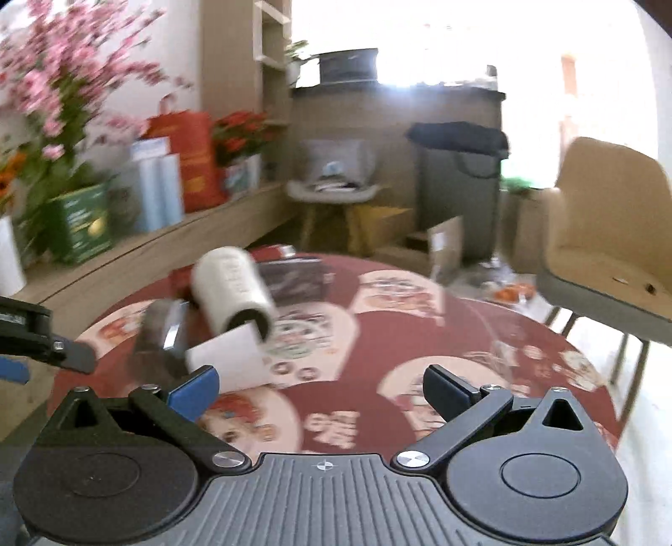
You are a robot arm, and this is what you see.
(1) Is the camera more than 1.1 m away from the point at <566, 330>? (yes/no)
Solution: No
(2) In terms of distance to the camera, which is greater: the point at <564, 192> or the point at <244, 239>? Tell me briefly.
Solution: Probably the point at <244, 239>.
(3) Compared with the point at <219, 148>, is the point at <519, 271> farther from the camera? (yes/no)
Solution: Yes
